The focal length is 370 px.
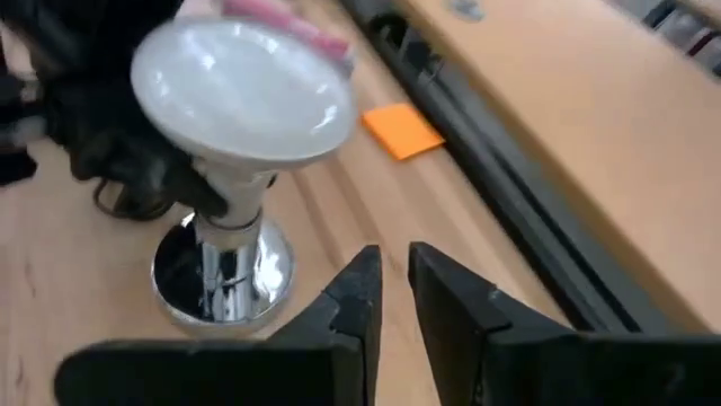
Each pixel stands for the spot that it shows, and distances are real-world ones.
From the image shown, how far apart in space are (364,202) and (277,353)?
0.313 m

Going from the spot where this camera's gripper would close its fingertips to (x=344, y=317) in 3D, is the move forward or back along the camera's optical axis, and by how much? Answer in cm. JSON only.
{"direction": "back", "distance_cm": 4.5}

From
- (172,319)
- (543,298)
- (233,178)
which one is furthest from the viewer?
(543,298)

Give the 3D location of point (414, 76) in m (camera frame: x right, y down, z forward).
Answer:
(0.067, -0.166, 0.479)

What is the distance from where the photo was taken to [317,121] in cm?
15.2

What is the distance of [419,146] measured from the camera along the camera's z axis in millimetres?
410

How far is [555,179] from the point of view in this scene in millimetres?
402

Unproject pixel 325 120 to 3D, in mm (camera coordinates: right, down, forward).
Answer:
(-15, -35, 154)

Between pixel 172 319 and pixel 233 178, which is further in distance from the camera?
pixel 172 319

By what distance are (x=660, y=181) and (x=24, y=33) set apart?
0.565 metres

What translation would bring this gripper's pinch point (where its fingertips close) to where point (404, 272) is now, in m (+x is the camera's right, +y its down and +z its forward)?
(0.026, 0.039, 0.202)

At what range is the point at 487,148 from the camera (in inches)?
16.84

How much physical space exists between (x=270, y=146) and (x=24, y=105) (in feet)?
0.446

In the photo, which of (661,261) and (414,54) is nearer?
(661,261)

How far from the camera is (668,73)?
0.686m

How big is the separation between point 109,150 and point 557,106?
47.6cm

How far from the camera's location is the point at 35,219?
252 mm

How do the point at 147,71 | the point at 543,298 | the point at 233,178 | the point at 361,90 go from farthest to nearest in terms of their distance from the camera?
the point at 361,90, the point at 543,298, the point at 233,178, the point at 147,71

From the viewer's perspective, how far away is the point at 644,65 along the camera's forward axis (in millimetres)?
672

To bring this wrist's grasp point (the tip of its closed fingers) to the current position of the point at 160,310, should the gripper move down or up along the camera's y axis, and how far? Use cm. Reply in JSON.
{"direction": "down", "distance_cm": 5.1}

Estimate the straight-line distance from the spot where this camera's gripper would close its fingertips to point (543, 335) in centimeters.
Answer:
5.4

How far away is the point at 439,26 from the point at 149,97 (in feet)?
1.525

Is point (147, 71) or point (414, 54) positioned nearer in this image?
point (147, 71)

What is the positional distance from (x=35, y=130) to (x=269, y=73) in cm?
13.3

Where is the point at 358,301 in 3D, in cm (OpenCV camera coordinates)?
(-0.1, 1.9, 7.0)

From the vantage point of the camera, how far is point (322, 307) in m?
0.068

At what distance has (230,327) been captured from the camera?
23.6 cm
